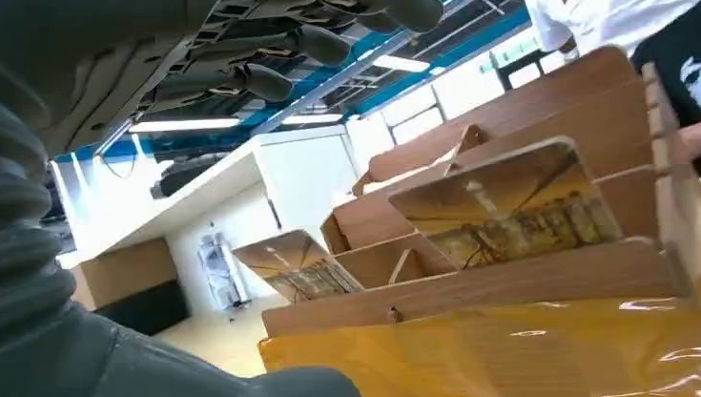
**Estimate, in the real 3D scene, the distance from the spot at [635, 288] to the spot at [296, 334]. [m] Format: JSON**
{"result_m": 0.155}

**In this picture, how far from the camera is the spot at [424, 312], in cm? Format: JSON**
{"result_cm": 16.1}

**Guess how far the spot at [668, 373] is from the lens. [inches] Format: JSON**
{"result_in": 4.4}

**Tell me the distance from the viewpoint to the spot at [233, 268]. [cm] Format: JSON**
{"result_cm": 90.2}

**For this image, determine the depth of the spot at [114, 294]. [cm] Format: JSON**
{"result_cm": 94.9}

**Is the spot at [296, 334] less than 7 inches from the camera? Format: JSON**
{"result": false}

